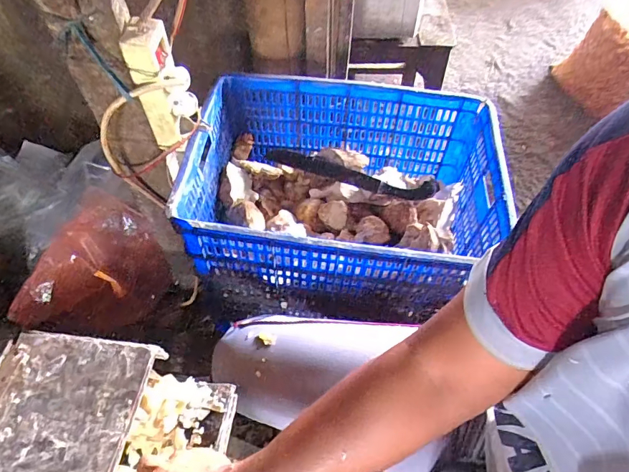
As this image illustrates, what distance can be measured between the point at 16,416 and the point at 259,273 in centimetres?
47.5

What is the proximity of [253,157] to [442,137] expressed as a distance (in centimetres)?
47.6

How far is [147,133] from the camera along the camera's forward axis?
66.1cm

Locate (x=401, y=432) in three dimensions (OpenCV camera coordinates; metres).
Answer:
(0.081, 0.183, 0.395)

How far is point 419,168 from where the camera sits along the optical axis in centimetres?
109.8

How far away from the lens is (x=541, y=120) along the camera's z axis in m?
1.66

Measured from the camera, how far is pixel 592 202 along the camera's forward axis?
0.26 meters

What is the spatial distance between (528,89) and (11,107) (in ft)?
6.20

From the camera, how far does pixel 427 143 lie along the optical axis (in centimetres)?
102.4

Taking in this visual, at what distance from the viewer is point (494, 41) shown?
1868 millimetres

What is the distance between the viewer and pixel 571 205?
0.28 m

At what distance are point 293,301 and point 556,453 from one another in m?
0.65

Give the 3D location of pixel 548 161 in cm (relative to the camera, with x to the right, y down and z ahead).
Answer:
(86.8, -27.5, 156.2)

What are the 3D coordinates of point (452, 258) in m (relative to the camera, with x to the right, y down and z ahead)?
(0.225, 0.037, 0.690)

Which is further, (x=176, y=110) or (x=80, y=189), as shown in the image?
(x=80, y=189)

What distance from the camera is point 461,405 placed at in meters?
0.39

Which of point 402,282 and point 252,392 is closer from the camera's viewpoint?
point 252,392

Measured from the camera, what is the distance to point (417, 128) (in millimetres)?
995

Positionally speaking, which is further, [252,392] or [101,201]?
[101,201]

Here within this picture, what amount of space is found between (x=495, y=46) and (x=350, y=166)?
125.9 cm

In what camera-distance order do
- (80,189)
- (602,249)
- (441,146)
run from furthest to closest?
(80,189) → (441,146) → (602,249)

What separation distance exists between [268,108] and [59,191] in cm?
63.4

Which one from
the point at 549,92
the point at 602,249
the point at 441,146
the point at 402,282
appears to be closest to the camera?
the point at 602,249
